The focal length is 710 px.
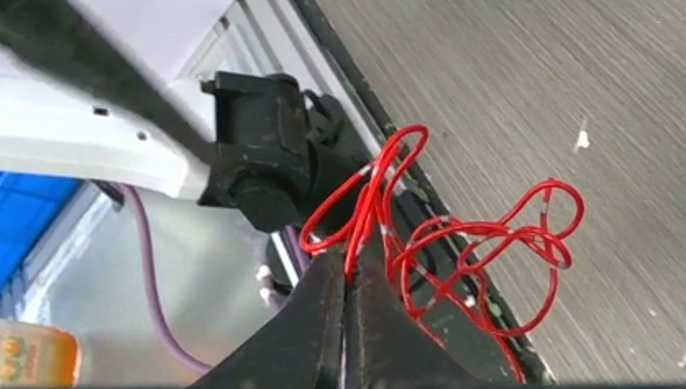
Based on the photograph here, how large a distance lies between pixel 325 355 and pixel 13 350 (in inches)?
27.53

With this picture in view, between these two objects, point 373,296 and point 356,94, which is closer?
point 373,296

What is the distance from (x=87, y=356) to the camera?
0.772 m

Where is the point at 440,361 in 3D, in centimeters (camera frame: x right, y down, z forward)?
(1.2, 2.1, 8.8)

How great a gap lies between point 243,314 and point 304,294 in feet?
1.663

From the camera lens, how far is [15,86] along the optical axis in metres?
0.399

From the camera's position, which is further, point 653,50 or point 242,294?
point 242,294

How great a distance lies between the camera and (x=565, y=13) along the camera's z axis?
0.467 m

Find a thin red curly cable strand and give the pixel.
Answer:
(478,253)

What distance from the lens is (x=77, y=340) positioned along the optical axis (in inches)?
31.29

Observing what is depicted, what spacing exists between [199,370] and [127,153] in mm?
283

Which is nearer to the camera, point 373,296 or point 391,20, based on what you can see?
point 373,296

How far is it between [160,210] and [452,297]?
0.399 metres

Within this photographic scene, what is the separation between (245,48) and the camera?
718 mm

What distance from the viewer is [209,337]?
2.085 feet

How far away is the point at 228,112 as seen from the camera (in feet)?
1.463

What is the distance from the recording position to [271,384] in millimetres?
80

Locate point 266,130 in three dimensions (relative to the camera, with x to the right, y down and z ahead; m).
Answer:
(-0.047, -0.040, 0.446)
